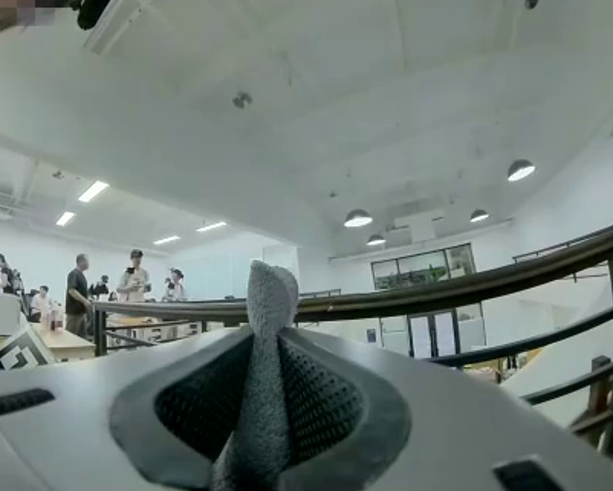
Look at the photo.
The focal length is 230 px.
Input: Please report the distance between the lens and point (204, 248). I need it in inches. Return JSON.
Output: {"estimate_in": 244.9}
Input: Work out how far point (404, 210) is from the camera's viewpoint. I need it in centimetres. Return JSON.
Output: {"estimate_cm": 653.9}
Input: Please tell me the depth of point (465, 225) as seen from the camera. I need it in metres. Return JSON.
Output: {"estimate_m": 6.153}
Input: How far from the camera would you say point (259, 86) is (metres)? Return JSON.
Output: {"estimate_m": 2.590}
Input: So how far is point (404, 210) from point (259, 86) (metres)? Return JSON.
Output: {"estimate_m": 5.346}
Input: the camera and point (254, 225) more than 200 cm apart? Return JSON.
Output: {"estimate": true}
